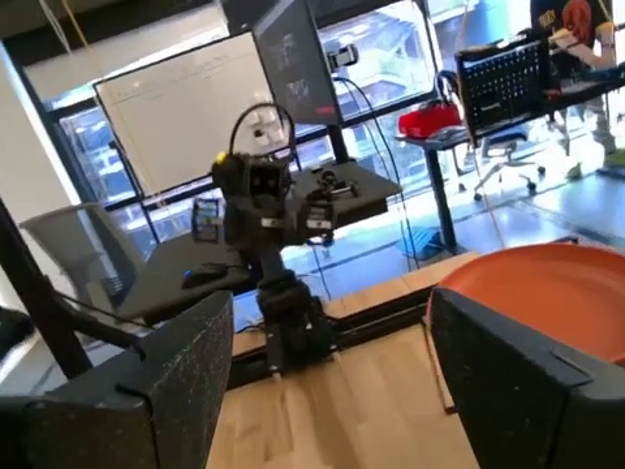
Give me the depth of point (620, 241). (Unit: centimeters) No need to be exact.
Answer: 238 cm.
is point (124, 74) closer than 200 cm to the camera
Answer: No.
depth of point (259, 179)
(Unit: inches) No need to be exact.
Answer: 22 in.
